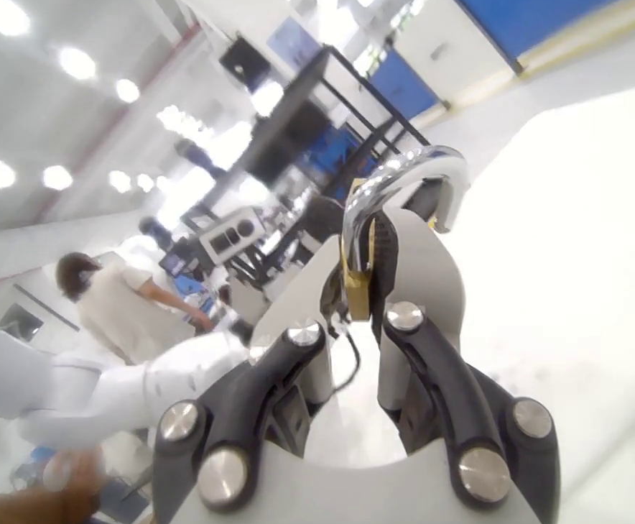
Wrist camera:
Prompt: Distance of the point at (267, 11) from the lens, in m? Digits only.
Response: 3.248

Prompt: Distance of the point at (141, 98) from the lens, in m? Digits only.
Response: 5.302

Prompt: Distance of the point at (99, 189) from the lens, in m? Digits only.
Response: 5.808

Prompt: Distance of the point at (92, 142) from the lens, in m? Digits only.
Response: 5.520

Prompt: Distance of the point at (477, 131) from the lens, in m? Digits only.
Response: 2.863

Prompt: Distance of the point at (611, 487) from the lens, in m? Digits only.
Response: 0.177

